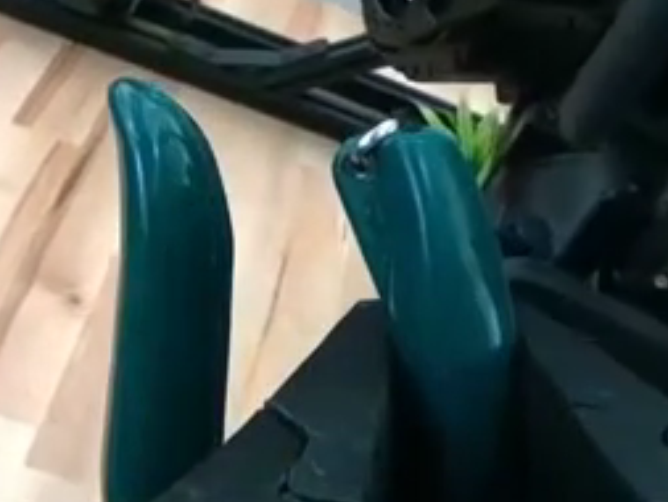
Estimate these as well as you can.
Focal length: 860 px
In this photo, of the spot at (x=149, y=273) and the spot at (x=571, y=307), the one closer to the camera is the spot at (x=149, y=273).
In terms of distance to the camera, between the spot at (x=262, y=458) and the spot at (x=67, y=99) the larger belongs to the spot at (x=67, y=99).
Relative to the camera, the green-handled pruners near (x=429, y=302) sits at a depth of 0.088m.
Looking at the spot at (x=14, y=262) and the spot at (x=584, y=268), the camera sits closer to the spot at (x=584, y=268).
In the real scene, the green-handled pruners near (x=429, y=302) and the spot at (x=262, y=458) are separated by 0.027m, point to point.
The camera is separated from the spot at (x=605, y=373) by 0.084m.
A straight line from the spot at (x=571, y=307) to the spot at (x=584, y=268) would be 0.021m long.
